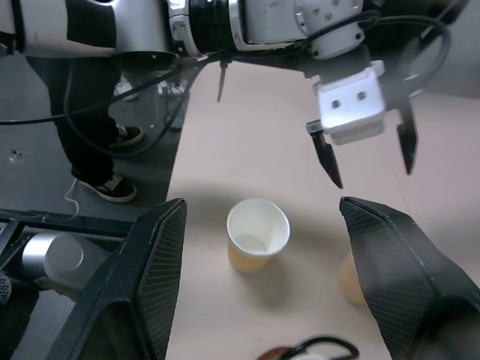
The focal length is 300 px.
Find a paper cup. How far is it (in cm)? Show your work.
Position in the image: (257, 224)
Endpoints: (257, 198), (259, 268)
Size in pixels = sqrt((259 - 257)**2 + (268 - 198)**2) = 70 px
Real size ~ 8.5 cm
Depth = focal length * real size / size in pixels = 300 * 8.5 / 70 = 36.4 cm
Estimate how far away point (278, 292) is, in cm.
37.8
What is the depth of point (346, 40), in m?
0.239
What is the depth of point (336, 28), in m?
0.237
